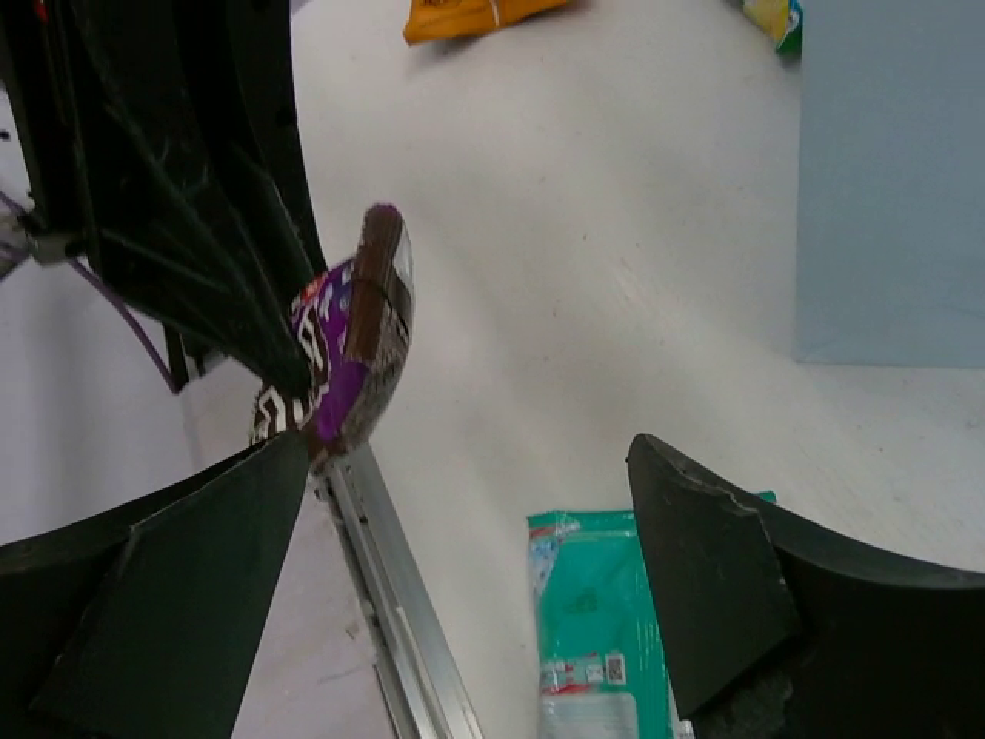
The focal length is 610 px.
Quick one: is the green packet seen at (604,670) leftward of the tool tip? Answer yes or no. no
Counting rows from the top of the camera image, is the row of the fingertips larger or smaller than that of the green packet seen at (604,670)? smaller
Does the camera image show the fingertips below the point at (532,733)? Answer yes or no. no
